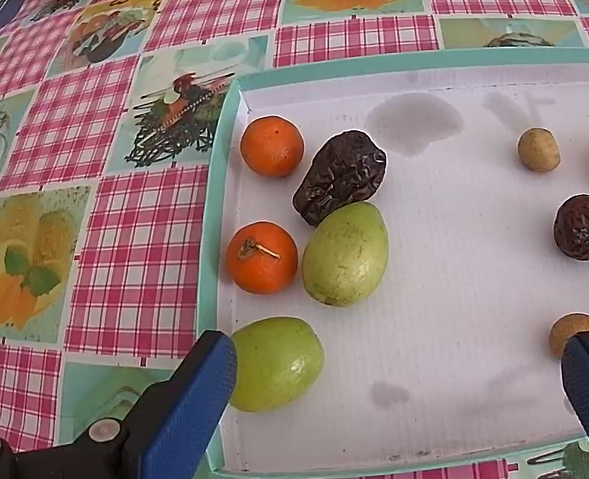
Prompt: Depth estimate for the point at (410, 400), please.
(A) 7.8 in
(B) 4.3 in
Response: A

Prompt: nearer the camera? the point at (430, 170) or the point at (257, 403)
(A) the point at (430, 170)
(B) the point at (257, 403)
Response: B

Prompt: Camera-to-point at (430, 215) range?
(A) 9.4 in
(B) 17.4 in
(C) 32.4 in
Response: A

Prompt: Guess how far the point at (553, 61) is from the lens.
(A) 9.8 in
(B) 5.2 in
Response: A

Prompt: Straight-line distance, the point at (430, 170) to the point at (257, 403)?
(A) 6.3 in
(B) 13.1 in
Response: A

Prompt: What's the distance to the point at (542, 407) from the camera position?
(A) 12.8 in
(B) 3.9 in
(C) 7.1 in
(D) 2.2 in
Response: C

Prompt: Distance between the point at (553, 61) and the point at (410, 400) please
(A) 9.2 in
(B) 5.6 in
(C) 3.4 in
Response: A

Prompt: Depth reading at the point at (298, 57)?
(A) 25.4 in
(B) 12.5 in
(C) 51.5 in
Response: B

